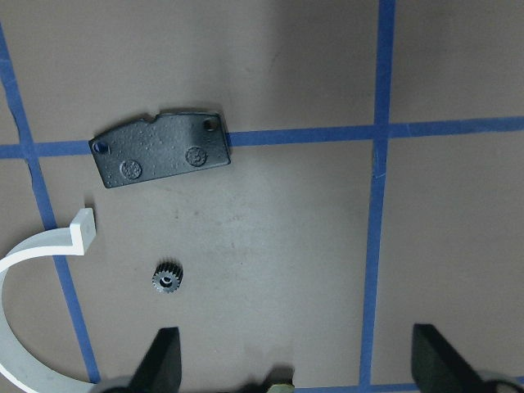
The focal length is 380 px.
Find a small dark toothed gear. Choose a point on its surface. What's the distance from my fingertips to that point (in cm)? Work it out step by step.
Where the fingertips would meet: pixel (293, 334), depth ≈ 16.0 cm
Small dark toothed gear: pixel (168, 274), depth ≈ 28.8 cm
Ahead = object depth - fingertip depth = 28.8 - 16.0 = 12.8 cm
Right of the fingertips ≈ -8.5 cm
Down from the fingertips ≈ 0.1 cm
Straight-line distance = √(ahead² + right² + down²) = √(12.8² + (-8.5)² + 0.1²) = 15.4 cm
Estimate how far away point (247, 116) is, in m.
0.25
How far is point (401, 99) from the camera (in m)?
0.25
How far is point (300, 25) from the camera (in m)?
0.23
